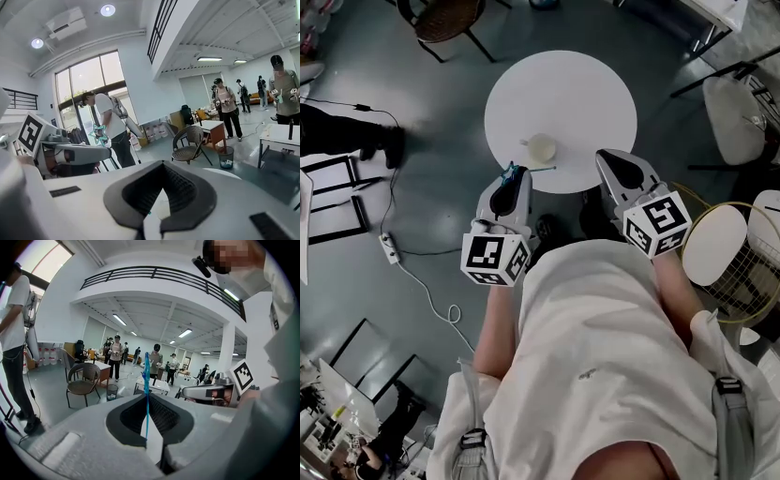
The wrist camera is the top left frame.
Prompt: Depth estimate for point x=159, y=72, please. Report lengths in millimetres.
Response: approximately 3243 millimetres

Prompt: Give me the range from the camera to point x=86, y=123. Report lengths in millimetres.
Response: approximately 4063 millimetres

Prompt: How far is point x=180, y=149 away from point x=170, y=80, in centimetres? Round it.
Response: approximately 375 centimetres

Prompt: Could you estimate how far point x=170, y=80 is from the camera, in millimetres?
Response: approximately 4178 millimetres

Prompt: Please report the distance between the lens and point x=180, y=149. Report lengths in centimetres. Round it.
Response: approximately 137 centimetres

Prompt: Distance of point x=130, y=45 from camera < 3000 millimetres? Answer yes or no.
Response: no

